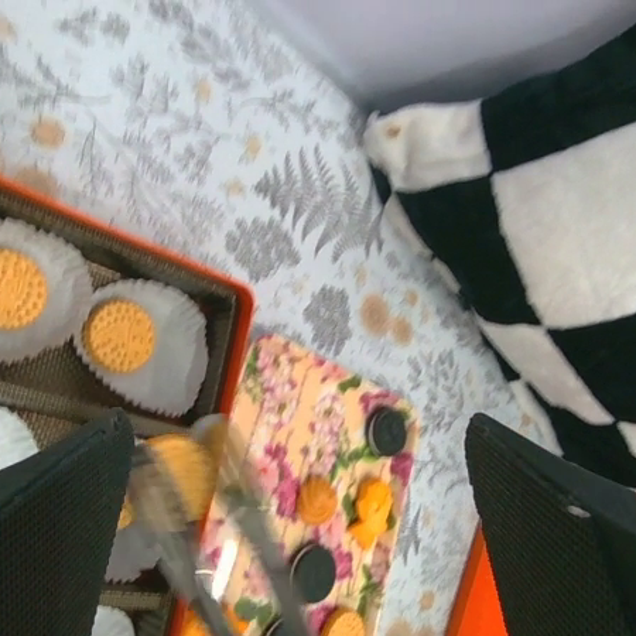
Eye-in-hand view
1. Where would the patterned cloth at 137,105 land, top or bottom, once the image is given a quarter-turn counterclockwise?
bottom
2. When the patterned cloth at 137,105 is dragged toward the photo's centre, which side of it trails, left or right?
left
